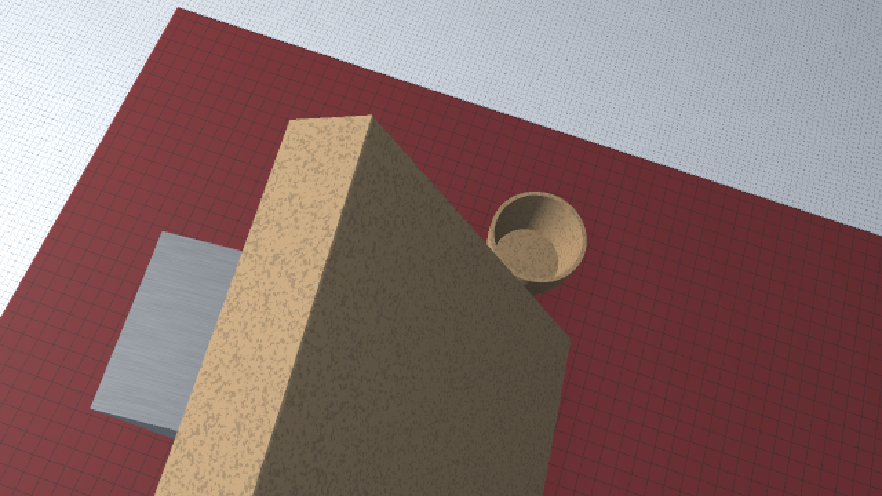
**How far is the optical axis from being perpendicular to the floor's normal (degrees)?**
70 deg

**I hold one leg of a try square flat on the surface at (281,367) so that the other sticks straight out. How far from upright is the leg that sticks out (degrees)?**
30 deg

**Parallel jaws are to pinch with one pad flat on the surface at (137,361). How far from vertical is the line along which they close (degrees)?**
0 deg

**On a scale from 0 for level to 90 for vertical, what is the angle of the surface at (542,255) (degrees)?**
0 deg

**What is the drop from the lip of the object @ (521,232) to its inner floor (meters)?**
0.038 m

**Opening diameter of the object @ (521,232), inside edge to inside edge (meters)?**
0.047 m

